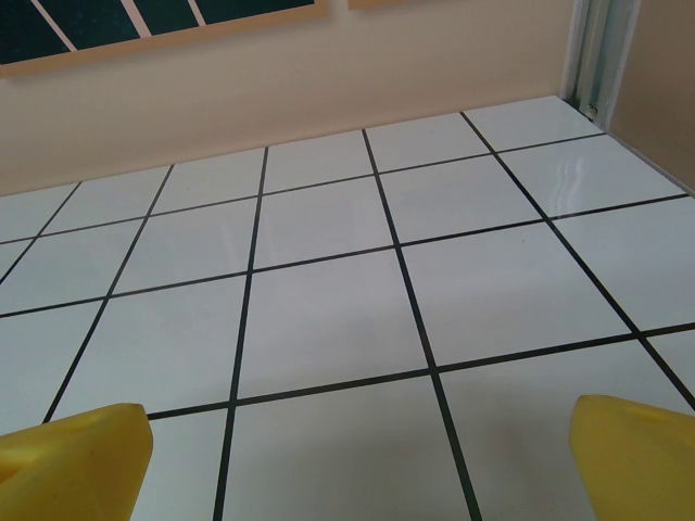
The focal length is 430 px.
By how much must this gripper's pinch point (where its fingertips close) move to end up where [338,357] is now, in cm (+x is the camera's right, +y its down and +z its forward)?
(-0.7, 1.4, 13.0)

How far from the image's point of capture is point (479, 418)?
0.186m

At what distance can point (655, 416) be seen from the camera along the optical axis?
0.077 metres

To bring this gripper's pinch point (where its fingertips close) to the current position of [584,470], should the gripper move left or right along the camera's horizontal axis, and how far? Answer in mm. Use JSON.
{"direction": "right", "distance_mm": 47}

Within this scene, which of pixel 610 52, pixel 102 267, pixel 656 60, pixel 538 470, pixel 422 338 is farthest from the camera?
pixel 610 52

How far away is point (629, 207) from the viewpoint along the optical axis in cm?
27.9

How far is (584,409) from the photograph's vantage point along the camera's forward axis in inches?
3.43

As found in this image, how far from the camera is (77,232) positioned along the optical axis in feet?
1.194

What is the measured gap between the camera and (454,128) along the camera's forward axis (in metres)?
0.406

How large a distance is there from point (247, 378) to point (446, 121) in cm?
32.0

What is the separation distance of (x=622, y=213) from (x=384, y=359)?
0.188 metres

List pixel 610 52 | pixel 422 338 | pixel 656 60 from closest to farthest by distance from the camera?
pixel 422 338 < pixel 656 60 < pixel 610 52

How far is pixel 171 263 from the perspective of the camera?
1.015 ft

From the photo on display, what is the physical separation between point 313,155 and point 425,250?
18.0 cm

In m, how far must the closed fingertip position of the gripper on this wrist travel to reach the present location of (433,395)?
0.114

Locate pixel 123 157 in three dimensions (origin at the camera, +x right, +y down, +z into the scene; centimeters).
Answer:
(-24.8, -11.9, 47.2)

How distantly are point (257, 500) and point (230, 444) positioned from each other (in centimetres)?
3.1

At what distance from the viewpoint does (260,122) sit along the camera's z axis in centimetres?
46.3

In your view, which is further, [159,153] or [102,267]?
[159,153]

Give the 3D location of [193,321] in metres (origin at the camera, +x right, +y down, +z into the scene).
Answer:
(-0.093, 0.034, 0.259)

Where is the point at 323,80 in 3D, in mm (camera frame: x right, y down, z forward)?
(-25, -191, 443)

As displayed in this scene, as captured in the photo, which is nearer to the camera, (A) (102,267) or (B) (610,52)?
(A) (102,267)

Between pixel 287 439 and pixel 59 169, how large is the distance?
44.8 cm

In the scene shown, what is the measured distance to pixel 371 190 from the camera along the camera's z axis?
0.343 metres

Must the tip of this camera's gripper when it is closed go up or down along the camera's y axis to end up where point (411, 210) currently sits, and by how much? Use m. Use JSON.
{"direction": "up", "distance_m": 0.075}

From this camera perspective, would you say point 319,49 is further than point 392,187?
Yes

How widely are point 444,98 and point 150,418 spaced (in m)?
0.415
